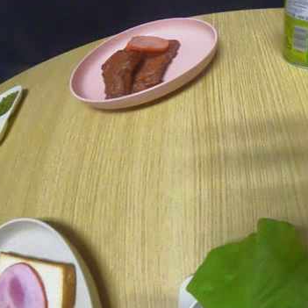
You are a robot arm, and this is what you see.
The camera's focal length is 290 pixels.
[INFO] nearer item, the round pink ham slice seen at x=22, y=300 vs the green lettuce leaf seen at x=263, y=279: the green lettuce leaf
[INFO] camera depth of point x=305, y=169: 9.0 inches
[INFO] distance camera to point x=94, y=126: 14.5 inches
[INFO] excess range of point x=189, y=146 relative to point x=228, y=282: 5.8 inches
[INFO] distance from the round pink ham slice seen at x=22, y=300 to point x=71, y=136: 9.0 inches
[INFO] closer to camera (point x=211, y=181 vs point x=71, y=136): point x=211, y=181
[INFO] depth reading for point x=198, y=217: 9.4 inches
